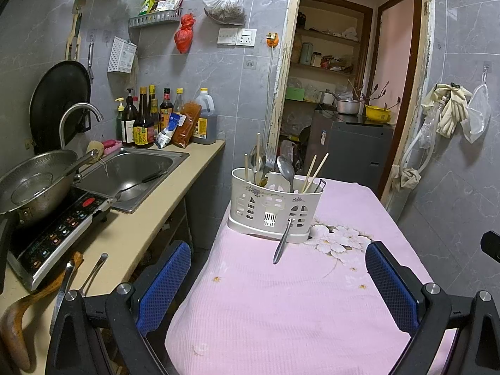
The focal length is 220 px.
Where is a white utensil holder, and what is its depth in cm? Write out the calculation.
Pixel: (261, 212)
Opposite edges: (231, 197), (314, 213)
Span in the image = √((314 - 231)² + (213 - 197)²) = 85 px
Actual span ≈ 17.7 cm
Distance from the camera = focal length · actual span / span in the image = 220 · 17.7 / 85 = 45.8 cm
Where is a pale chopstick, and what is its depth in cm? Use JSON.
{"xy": [306, 181], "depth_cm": 46.7}
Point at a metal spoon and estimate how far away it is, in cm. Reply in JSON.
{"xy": [286, 168], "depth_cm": 45.9}
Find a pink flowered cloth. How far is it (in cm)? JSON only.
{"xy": [308, 323], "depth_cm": 28.6}
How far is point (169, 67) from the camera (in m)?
0.856
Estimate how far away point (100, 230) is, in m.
0.360
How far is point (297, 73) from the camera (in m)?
2.079
